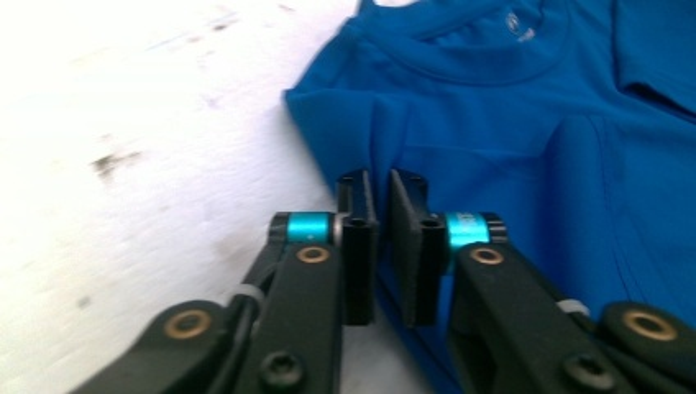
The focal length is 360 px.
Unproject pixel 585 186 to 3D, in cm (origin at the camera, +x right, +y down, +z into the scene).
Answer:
(8.0, -0.4, 11.9)

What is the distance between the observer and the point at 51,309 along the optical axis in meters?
0.09

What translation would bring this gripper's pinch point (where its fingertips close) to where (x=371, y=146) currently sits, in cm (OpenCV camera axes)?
(-0.3, -1.8, 0.0)

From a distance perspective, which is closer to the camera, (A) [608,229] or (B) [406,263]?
(B) [406,263]

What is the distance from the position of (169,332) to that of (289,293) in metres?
0.02

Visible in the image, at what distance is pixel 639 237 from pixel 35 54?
22.7 cm

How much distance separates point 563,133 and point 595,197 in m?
0.03

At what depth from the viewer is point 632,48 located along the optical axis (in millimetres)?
186

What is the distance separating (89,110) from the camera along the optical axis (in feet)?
0.41

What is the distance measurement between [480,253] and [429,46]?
0.11m

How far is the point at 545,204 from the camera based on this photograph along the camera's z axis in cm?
12.1

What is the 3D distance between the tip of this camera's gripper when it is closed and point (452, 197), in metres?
0.02

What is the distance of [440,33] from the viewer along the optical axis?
165mm

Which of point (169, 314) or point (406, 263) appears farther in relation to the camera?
point (406, 263)

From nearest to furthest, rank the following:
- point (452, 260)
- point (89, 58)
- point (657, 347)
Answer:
point (657, 347), point (452, 260), point (89, 58)

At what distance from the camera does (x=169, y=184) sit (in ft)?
0.38

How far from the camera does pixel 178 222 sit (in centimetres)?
11.1

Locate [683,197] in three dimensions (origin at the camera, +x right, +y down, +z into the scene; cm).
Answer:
(13.2, 0.0, 14.0)

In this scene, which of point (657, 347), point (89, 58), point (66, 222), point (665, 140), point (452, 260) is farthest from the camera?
point (665, 140)

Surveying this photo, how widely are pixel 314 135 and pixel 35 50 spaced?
0.12m

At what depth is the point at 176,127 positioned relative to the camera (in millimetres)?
127

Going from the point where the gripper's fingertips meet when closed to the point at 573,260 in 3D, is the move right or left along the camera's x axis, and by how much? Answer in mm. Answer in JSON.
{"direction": "right", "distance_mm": 57}

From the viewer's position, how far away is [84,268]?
0.329 ft

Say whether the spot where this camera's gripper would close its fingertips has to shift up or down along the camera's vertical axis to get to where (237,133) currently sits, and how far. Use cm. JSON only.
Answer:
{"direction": "up", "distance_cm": 2.5}

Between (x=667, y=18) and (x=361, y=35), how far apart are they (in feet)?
0.62

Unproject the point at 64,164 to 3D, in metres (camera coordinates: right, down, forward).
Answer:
(-0.091, -0.010, 0.114)

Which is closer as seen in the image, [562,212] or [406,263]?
[406,263]
